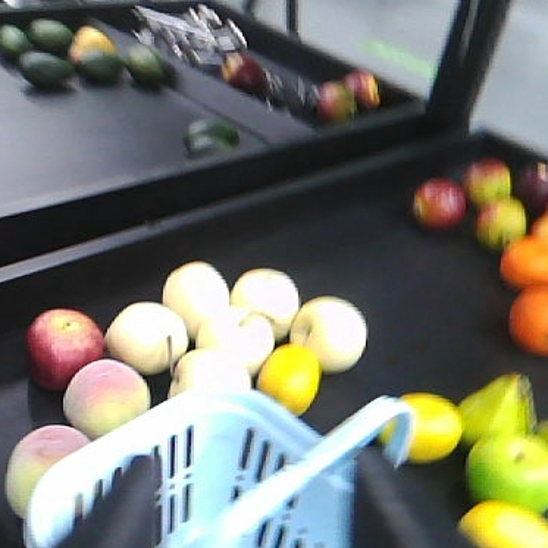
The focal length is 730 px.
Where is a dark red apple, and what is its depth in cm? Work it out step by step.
Location: (63, 338)
Edge pixels: (28, 370), (91, 319)
Size in pixels = sqrt((91 - 28)^2 + (370 - 319)^2) = 81 px
Physical size ≈ 8.1 cm
Depth = focal length * physical size / size in pixels = 730 * 8.1 / 81 = 73.0 cm
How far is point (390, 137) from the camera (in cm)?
128.9
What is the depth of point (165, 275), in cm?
91.2
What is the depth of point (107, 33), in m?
1.675
